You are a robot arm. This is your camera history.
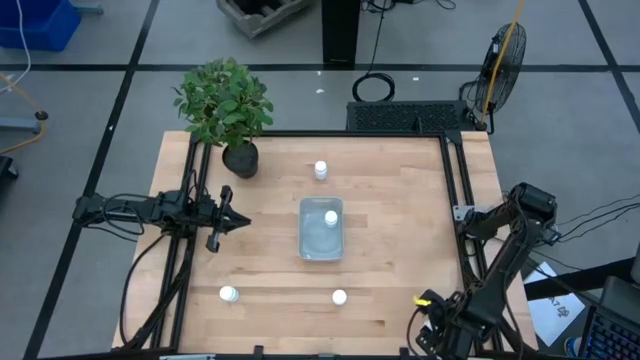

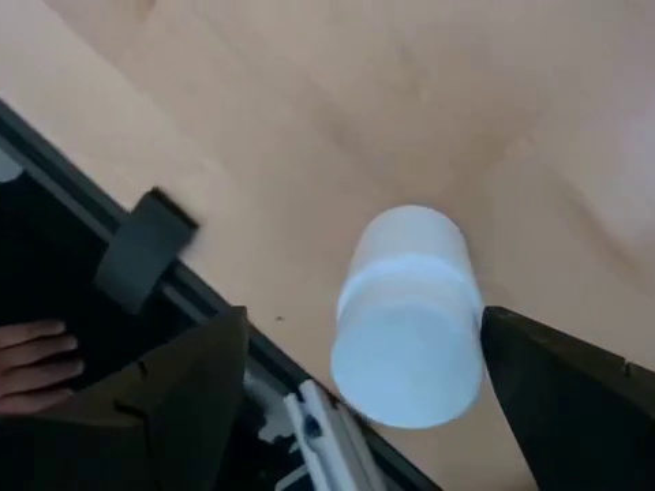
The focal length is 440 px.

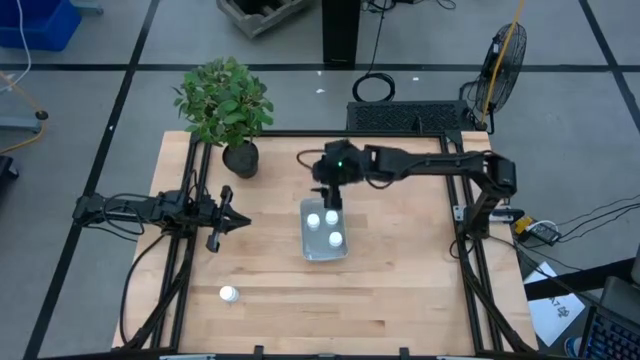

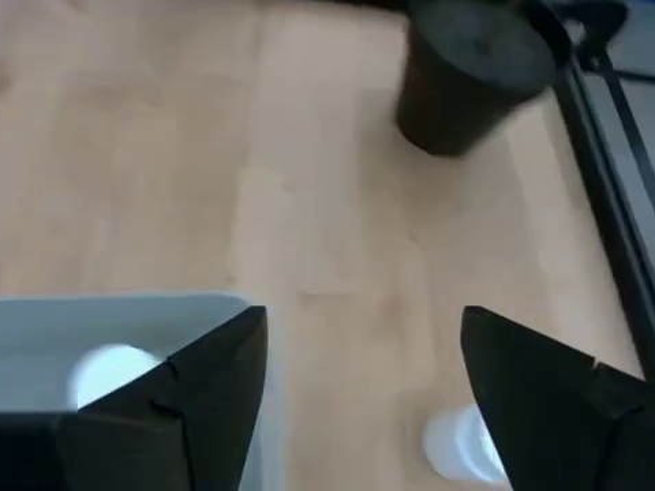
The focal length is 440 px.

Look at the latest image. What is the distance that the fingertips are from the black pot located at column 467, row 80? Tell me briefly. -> I'd put it at 23.9 centimeters.
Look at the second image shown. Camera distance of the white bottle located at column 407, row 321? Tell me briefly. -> 10.5 centimeters or so.
